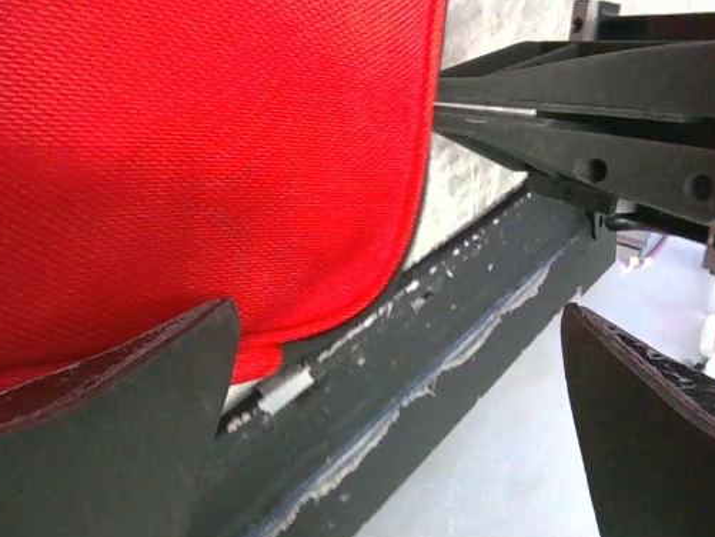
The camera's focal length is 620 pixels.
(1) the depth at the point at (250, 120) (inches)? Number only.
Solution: 5.3
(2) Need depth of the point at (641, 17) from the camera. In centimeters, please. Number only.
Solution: 20.4
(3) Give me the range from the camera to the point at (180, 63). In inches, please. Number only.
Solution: 4.7
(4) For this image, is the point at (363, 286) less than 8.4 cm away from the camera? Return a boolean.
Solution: false
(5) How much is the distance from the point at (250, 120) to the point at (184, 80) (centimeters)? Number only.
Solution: 1.7
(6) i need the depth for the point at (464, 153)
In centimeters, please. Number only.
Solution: 35.2
